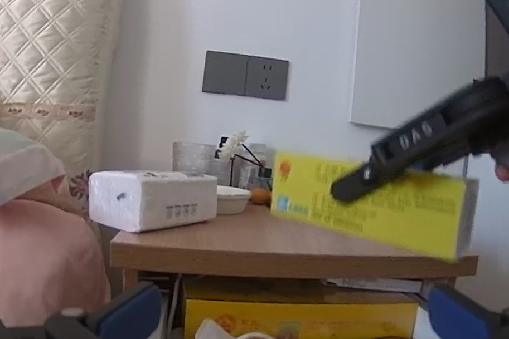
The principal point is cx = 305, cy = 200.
Q: I need the 3D location of the white tissue pack in the camera's coordinate frame (x forward, y left, z up). What is it in centimetres?
A: 40.5, 18.3, -1.1
